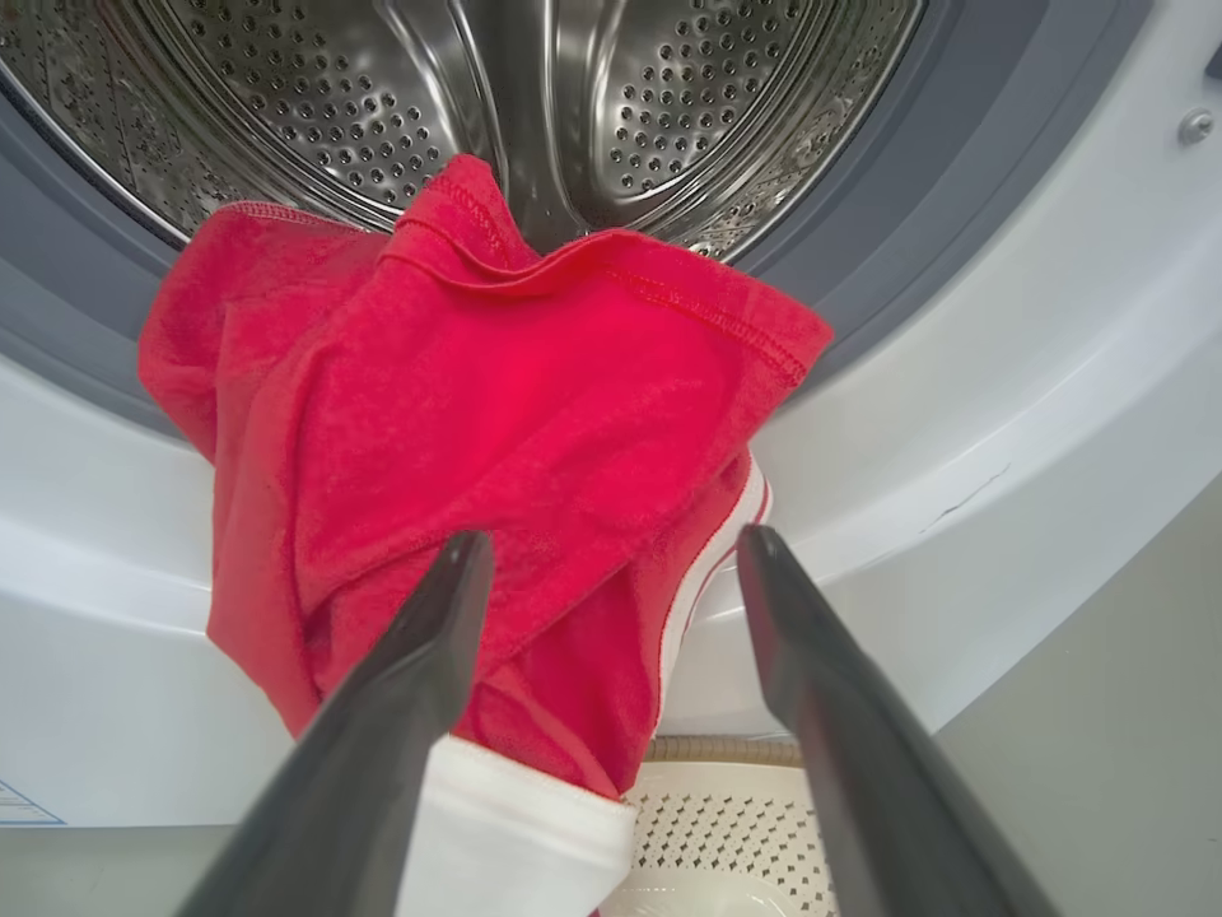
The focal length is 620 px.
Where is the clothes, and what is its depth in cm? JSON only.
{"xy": [511, 420], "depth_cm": 18.0}
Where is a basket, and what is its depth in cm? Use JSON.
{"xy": [740, 829], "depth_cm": 37.4}
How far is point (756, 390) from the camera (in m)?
0.170
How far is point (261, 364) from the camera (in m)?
0.168
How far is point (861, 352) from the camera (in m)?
0.198
